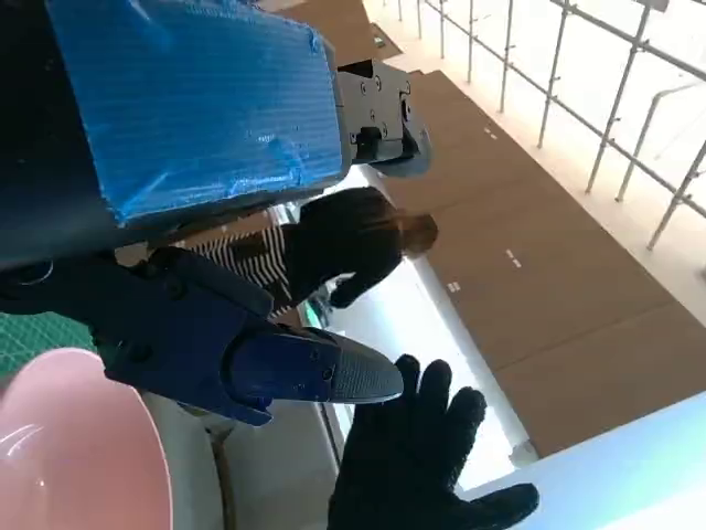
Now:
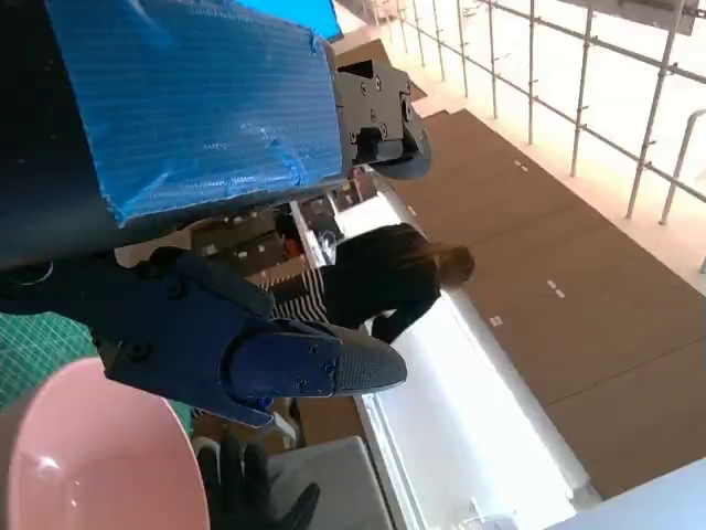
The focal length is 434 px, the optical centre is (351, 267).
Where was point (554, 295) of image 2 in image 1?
[511, 264]
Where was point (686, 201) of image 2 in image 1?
[642, 180]
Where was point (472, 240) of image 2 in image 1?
[437, 204]
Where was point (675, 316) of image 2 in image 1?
[621, 289]
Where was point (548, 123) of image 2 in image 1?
[520, 91]
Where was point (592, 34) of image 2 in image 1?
[572, 3]
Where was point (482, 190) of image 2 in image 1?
[450, 156]
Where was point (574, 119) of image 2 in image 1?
[545, 90]
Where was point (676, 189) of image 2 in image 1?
[635, 167]
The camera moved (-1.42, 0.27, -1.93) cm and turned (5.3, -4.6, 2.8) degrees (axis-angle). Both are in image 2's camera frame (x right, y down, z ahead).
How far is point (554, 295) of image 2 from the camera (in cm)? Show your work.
Same point in image 1: (511, 264)
Lens distortion: small
With the camera's turn undone = (511, 264) rotated by (-5.3, 4.6, -2.8) degrees = (553, 296)
Parallax in x = 553 - 554 = -1 px, too small to triangulate
Estimated depth ~ 217.3 cm
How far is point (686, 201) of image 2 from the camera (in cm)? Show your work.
Same point in image 1: (642, 180)
Lens distortion: small
With the camera's turn undone = (642, 180) rotated by (-5.3, 4.6, -2.8) degrees = (686, 202)
Parallax in y = 202 - 201 = 1 px, too small to triangulate
Estimated depth ~ 262.4 cm
